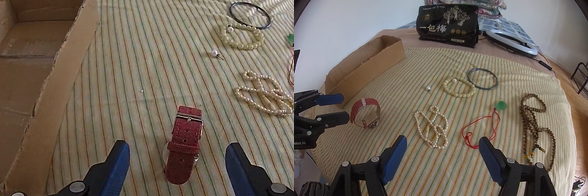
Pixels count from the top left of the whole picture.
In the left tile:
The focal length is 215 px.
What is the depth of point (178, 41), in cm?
26.7
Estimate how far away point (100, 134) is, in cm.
19.1
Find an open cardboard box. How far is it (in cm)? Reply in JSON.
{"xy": [1, 80], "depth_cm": 20.8}
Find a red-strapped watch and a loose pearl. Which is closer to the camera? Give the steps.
Red-strapped watch: at (184, 144), depth ≈ 13.8 cm
Loose pearl: at (214, 54), depth ≈ 25.4 cm
Depths: 13.8 < 25.4
Closer to the camera: red-strapped watch
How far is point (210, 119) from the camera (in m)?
0.208
